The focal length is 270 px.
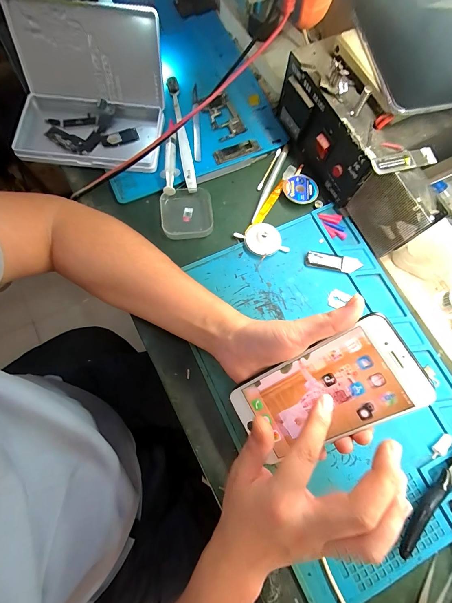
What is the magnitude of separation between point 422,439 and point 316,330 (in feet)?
0.639

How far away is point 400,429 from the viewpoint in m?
0.281

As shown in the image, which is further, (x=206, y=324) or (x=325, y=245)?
(x=325, y=245)

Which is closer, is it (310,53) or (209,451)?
(209,451)

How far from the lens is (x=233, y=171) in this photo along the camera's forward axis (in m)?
0.372

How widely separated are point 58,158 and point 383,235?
16.20 inches

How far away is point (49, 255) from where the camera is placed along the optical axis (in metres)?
0.266

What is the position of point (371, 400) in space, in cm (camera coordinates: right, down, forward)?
(11.5, 7.9, 20.7)

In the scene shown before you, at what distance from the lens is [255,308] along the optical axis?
317mm

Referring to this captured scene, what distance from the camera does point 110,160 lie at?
35.5 centimetres

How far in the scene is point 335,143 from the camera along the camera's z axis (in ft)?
1.000

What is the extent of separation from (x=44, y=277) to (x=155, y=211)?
0.973 meters

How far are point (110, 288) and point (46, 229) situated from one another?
0.076m

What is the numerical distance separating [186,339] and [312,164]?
0.275 m

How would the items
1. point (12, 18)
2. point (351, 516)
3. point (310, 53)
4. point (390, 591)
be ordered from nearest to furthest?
point (351, 516), point (390, 591), point (310, 53), point (12, 18)

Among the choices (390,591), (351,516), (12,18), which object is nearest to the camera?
(351,516)

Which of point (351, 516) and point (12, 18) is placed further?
point (12, 18)

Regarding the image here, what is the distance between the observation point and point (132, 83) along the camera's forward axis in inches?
15.48

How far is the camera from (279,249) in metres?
0.334

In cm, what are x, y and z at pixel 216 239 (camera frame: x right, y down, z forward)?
(-1.1, -7.6, 34.3)

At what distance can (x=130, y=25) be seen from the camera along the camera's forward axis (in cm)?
34.2

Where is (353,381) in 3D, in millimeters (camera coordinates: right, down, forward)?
(103, 65, 213)
